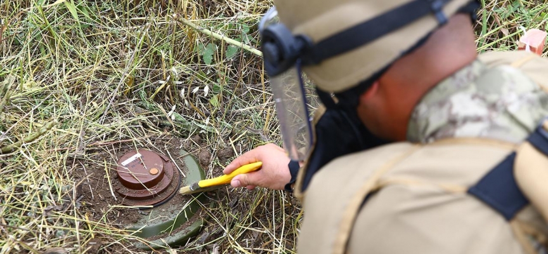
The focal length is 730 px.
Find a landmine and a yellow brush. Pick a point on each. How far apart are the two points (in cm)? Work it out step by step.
Landmine: at (159, 197), depth ≈ 159.9 cm
Yellow brush: at (219, 180), depth ≈ 156.4 cm
Gap across the image ≈ 14.0 cm
Depth gap = 159.9 - 156.4 = 3.5 cm
Straight-line distance = √(gap across the image² + depth gap²) = √(14.0² + 3.5²) = 14.4 cm
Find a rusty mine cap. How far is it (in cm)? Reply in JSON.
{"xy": [146, 178], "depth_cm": 158.1}
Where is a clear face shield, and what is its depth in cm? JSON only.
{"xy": [288, 98], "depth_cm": 129.4}
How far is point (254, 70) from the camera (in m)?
1.857
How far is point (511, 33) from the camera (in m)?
1.860
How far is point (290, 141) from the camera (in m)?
1.324
